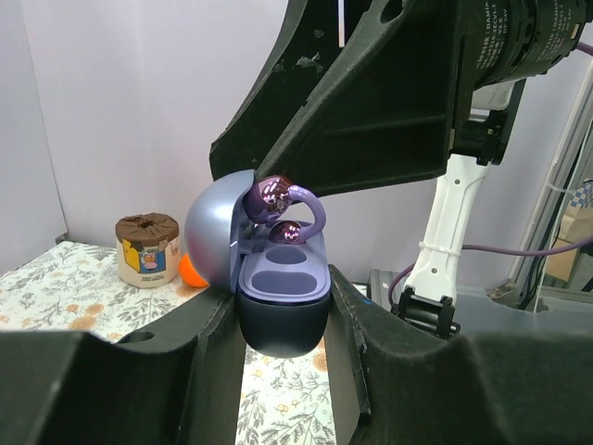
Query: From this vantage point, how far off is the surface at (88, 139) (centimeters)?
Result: It's about 78.5 centimeters away.
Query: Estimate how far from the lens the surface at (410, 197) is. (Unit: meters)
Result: 0.724 meters.
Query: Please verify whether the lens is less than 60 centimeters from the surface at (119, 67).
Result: Nope.
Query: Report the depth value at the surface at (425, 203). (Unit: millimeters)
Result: Somewhere near 724 millimeters.
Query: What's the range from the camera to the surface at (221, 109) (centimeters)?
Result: 71.0 centimeters.
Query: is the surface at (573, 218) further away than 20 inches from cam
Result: Yep.
